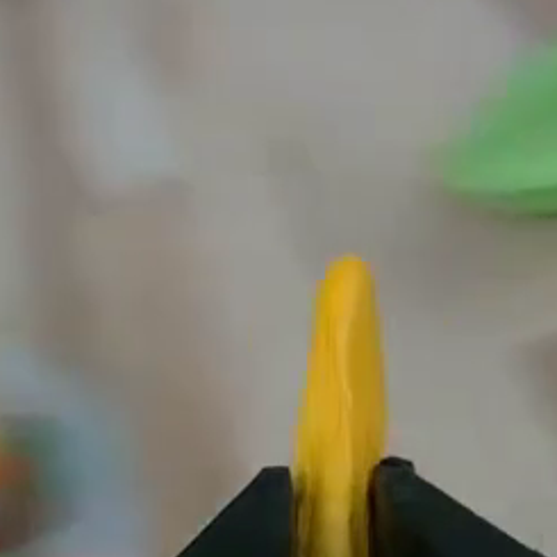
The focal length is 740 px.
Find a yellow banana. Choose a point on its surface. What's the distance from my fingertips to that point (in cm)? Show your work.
Where the fingertips would meet: pixel (327, 497), depth: about 11.0 cm
Yellow banana: pixel (339, 419), depth: about 10.7 cm
Forward = object depth - fingertip depth = 10.7 - 11.0 = -0.3 cm
Right of the fingertips: about 0.2 cm
Down from the fingertips: about -1.2 cm
Total distance = sqrt(forward^2 + right^2 + down^2) = sqrt((-0.3)^2 + 0.2^2 + (-1.2)^2) = 1.3 cm
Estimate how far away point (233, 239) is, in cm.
27.0
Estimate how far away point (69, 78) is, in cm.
36.4
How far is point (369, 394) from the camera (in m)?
0.113
